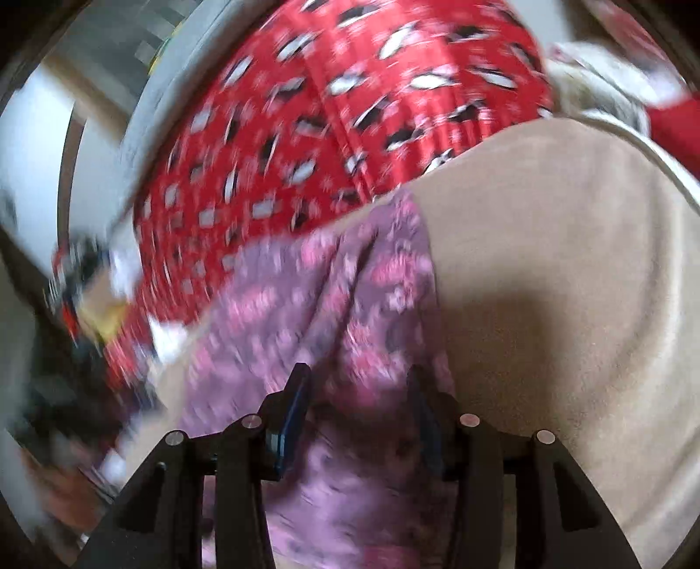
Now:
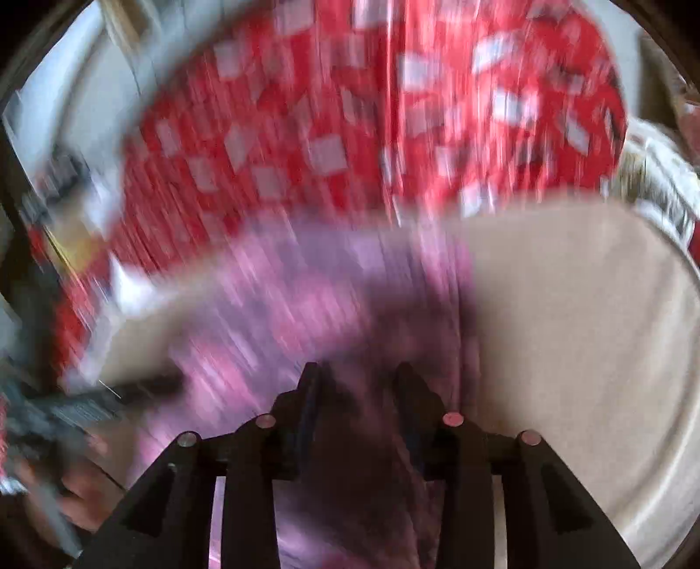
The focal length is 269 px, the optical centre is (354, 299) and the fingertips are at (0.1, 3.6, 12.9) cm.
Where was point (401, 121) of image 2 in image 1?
[343, 118]
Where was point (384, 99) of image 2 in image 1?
[323, 105]
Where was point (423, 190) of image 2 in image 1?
[382, 168]
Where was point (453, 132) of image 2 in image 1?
[386, 111]
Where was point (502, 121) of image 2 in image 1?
[425, 86]
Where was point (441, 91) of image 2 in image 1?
[365, 82]
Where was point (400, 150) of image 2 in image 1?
[350, 141]
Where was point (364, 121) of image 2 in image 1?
[314, 129]
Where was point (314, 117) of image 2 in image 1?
[274, 139]
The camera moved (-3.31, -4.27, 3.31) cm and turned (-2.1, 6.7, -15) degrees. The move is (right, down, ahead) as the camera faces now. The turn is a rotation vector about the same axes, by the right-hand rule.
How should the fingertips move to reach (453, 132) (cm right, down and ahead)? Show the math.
Match in image 1: (386, 111)
Lens distortion: large, but it has little effect on this depth
Without the rotation = (386, 111) rotated by (2.1, -6.7, 15) degrees = (404, 110)
Shift in x = 404 − 453 = -49 px
Pixels from centre = 404 − 354 = 50 px
Depth = (focal length × move right − pixels from centre × move ahead) ÷ shift = (269 × (-3.31) − 50 × 3.31) ÷ (-49) = (-890.39 − 165.5) ÷ (-49) = -1055.89 ÷ (-49) = 21.5 cm
Right of the camera ≈ 9.8 cm
Down from the camera ≈ -16.3 cm
Offset = (right, down, depth) − fingertips = (9.8, -16.3, 21.5) − (0.1, 3.6, 12.9) = (9.7, -19.9, 8.6) cm
Would the fingertips close on that exact spot? no
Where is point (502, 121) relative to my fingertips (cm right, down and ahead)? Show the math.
Match in image 1: (425, 86)
Lens distortion: too large to triangulate
Depth ≈ 18.8 cm
Right of the camera ≈ 14.4 cm
Down from the camera ≈ -17.2 cm
Offset = (right, down, depth) − fingertips = (14.4, -17.2, 18.8) − (0.1, 3.6, 12.9) = (14.3, -20.8, 5.9) cm
Would the fingertips close on that exact spot? no
